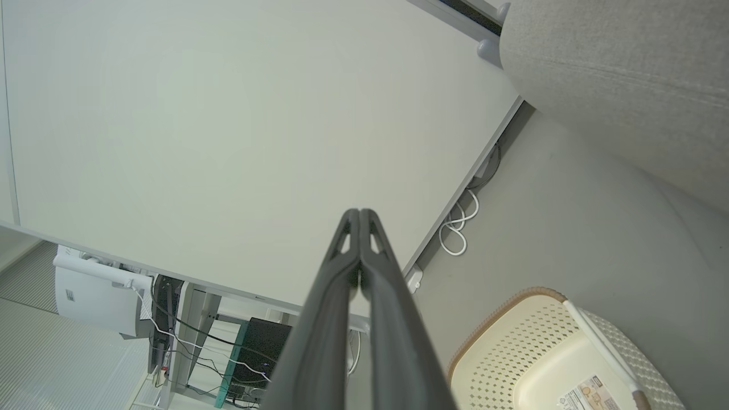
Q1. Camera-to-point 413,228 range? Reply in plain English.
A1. I'd estimate 0.877 m.

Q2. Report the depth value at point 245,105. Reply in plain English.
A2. The depth is 0.659 m.

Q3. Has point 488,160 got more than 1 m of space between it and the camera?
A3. no

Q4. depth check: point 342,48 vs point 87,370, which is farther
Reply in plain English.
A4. Point 87,370, by depth.

